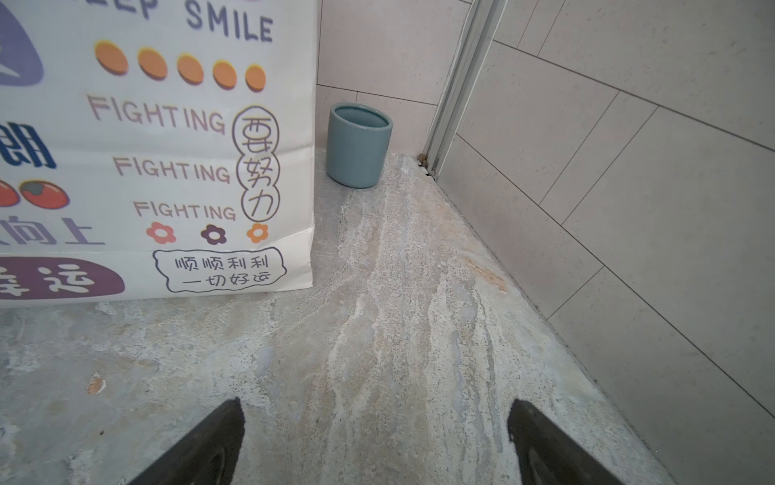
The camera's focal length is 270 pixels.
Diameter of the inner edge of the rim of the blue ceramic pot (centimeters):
6.8
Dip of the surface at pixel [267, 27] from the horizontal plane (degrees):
89
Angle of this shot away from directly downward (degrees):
52
